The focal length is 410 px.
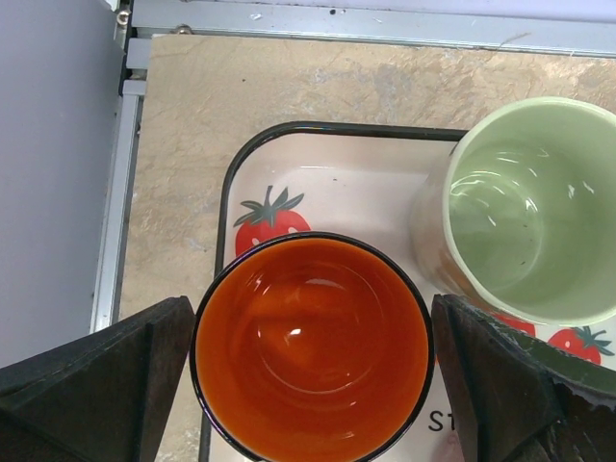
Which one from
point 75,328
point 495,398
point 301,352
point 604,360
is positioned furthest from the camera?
point 75,328

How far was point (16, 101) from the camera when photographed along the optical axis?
0.216 meters

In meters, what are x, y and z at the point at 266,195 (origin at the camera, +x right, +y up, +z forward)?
(-0.024, 0.020, 0.244)

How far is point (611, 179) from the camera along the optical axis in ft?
0.528

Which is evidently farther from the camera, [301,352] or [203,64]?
[203,64]

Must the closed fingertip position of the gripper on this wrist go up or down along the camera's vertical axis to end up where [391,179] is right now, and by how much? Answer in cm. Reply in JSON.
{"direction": "up", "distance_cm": 5.7}

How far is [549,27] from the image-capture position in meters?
0.263

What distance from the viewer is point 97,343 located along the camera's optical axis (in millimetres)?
100

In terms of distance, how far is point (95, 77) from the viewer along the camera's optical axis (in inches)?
10.81

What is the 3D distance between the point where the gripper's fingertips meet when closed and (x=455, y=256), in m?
0.055

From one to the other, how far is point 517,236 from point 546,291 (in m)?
0.043

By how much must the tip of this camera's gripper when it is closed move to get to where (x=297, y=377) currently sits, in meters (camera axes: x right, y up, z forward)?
(-0.006, -0.035, 0.026)

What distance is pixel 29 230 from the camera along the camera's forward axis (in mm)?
226

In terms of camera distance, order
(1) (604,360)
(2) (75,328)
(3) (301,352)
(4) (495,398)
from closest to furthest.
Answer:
(4) (495,398) < (3) (301,352) < (1) (604,360) < (2) (75,328)

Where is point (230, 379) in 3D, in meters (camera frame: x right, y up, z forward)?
(-0.028, -0.055, 0.154)

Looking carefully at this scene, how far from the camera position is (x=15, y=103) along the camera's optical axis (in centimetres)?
21.6

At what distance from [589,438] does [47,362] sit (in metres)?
0.101

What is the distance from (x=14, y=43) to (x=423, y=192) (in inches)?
8.64

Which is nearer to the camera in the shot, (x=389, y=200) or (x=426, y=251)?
(x=426, y=251)

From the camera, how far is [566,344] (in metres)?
0.224

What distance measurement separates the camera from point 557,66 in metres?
0.246

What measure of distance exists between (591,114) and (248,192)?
0.168 meters

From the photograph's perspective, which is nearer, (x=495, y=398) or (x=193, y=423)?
(x=495, y=398)

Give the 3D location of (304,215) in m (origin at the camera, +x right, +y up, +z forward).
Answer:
(-0.001, 0.009, 0.242)

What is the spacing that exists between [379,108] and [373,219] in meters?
0.070

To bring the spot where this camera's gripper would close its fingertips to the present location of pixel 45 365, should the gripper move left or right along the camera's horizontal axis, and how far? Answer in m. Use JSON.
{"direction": "left", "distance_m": 0.055}

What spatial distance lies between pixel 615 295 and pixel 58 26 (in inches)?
12.14
